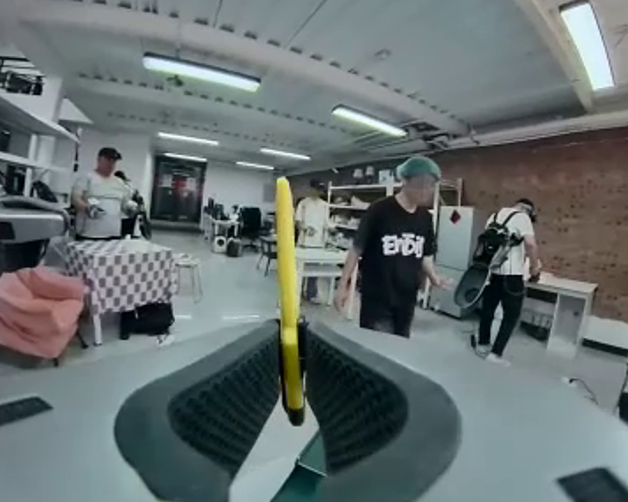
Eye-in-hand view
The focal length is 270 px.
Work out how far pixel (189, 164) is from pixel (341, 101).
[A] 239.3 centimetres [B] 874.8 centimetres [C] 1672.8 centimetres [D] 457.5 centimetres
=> [D] 457.5 centimetres
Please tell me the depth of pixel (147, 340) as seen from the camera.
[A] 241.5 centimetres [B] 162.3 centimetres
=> [A] 241.5 centimetres
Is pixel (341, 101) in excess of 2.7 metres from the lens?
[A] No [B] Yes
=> [B] Yes
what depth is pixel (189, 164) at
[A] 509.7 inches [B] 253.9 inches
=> [B] 253.9 inches
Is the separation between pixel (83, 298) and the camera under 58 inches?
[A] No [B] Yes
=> [A] No
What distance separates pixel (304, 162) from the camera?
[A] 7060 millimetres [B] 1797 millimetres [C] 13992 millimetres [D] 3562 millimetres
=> [A] 7060 millimetres
